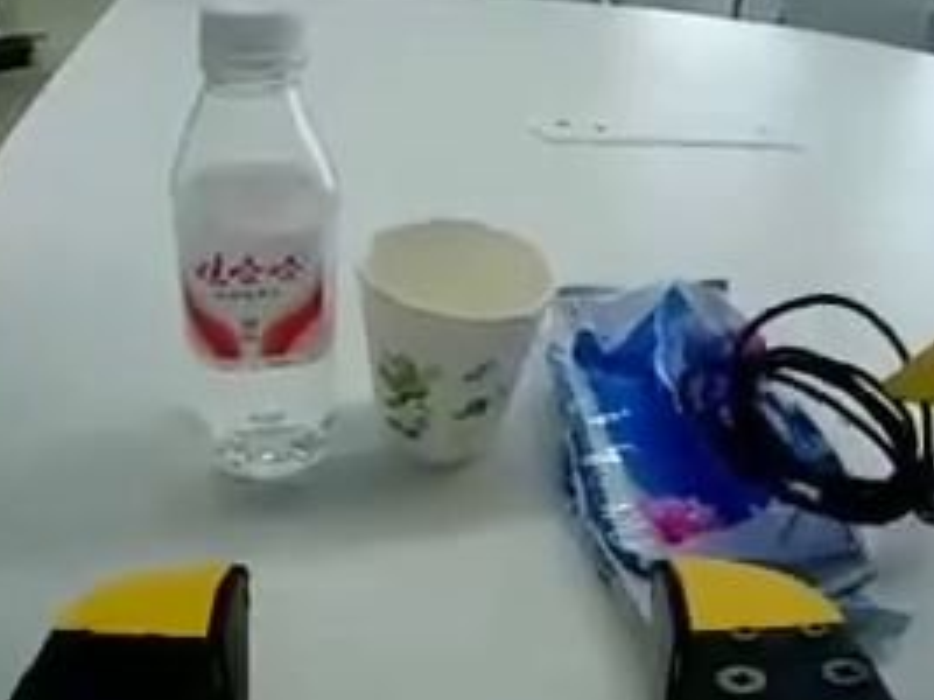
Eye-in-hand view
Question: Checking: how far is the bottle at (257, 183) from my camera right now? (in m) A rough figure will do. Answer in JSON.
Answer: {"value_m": 0.21}

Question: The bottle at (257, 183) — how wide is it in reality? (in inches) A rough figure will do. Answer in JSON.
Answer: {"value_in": 2}

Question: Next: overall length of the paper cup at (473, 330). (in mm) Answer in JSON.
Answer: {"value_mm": 96}

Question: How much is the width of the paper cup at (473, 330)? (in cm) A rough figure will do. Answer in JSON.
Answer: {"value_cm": 6}

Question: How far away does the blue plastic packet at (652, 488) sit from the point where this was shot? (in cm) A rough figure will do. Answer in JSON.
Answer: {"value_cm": 26}

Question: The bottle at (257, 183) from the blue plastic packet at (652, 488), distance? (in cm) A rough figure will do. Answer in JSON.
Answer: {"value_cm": 18}

